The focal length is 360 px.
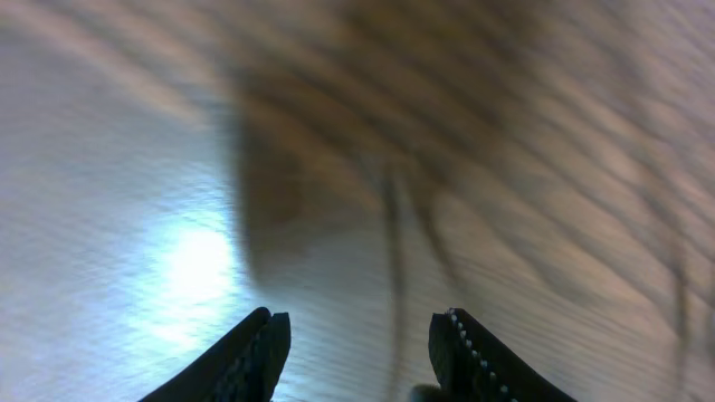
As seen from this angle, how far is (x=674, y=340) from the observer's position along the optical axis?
163mm

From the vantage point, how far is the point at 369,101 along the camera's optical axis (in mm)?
115

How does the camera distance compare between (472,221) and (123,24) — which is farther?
(472,221)

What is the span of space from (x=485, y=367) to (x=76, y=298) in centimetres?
12.4

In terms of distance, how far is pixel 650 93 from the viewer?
5.13 inches

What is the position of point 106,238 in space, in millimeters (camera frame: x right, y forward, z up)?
(-79, 112, -12)

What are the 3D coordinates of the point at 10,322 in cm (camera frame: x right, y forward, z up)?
(-11.0, 11.3, -3.8)

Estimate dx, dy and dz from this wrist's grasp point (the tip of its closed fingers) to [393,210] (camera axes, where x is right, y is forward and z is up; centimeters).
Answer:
(1.2, 3.0, 3.1)

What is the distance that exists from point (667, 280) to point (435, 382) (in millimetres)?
140

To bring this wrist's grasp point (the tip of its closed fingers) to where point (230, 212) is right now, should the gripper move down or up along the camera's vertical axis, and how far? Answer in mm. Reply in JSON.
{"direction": "up", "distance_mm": 30}

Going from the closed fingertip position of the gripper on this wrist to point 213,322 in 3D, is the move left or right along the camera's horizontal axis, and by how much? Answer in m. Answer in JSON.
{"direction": "left", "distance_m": 0.049}

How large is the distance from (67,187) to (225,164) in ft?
0.150

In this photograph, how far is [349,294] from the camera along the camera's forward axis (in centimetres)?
13.0

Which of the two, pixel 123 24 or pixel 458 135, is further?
pixel 458 135

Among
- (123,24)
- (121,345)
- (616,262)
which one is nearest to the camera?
(123,24)

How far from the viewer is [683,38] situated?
127 mm

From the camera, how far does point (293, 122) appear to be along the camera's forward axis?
11.2 cm

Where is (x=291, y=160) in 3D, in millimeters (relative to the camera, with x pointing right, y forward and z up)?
(-22, 115, 13)

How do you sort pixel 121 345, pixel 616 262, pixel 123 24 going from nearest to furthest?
pixel 123 24, pixel 121 345, pixel 616 262

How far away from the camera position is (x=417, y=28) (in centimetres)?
11.2

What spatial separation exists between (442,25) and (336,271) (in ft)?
0.288

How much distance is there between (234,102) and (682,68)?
6.17 inches

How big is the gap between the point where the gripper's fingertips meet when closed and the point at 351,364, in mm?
51

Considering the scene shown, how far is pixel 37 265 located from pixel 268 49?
9.7cm

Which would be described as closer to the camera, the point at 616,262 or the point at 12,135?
the point at 12,135

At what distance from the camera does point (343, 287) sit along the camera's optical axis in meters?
0.129

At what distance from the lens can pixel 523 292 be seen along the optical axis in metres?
0.142
